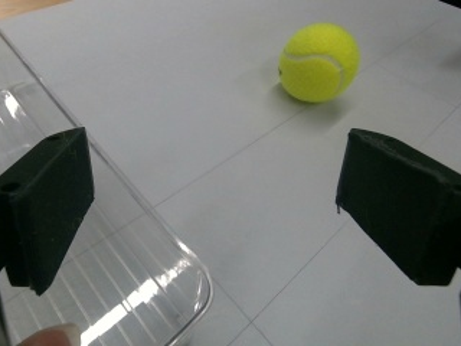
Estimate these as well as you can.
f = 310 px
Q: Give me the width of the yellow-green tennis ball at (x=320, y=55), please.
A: Probably around 6.2cm.
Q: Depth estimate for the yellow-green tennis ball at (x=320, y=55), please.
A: Looks like 24.7cm.
